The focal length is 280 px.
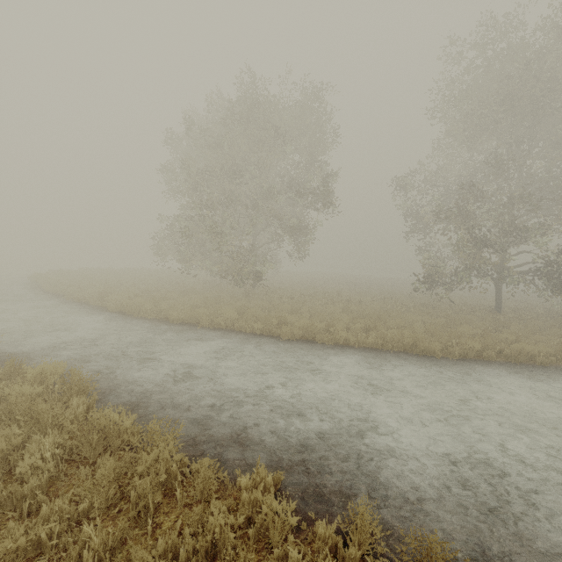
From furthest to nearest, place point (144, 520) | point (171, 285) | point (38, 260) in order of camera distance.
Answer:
point (38, 260)
point (171, 285)
point (144, 520)

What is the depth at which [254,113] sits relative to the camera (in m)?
16.8

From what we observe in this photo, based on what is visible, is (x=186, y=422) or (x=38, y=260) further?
(x=38, y=260)

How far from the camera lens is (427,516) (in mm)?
3840

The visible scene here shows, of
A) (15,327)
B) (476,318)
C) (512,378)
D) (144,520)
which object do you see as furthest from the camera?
(476,318)

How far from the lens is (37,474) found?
3756 mm

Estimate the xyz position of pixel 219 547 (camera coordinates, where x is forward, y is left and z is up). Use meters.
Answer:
(3.05, 0.67, -2.90)

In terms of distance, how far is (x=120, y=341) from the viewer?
10016 mm

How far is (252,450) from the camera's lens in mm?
4871

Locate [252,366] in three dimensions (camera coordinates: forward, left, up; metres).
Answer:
(8.61, 0.87, -2.62)

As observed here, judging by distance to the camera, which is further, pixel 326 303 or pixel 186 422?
pixel 326 303

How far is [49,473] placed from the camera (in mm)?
3807

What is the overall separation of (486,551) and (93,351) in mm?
10069

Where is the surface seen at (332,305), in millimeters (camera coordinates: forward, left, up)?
(17594, -3216, -1512)

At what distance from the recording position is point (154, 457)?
3.80 metres

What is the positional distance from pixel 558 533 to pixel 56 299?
2066cm

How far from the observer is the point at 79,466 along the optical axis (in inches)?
165

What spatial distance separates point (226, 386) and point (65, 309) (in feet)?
38.3

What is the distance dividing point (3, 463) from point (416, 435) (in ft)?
22.7

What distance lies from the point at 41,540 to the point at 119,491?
0.77 meters

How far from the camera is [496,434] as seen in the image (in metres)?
6.02

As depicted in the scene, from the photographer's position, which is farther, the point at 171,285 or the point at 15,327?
the point at 171,285

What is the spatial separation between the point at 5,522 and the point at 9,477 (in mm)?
841
